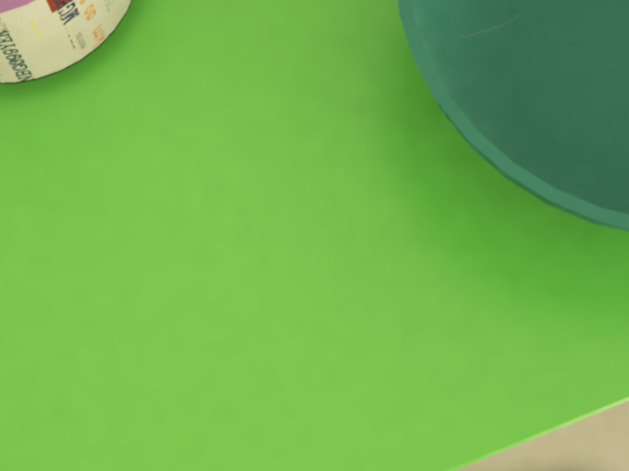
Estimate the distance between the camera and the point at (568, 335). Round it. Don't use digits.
twenty-eight centimetres

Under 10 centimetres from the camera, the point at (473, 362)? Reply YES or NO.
NO

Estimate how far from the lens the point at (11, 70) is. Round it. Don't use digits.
twenty-nine centimetres

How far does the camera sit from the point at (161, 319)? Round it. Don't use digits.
twenty-eight centimetres

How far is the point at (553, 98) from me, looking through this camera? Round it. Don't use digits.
twenty-nine centimetres

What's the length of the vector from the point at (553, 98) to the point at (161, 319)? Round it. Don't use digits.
eleven centimetres

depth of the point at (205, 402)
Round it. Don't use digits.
twenty-eight centimetres

